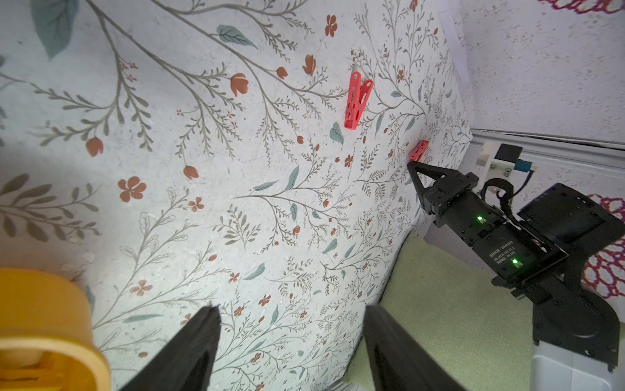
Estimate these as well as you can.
What is the projected distance from the fingertips to the red clothespin seen at (417,153) along the approach direction?
Around 0.338m.
Is the target, the red clothespin seen at (417,153), left or right of where the fingers are?
Right.
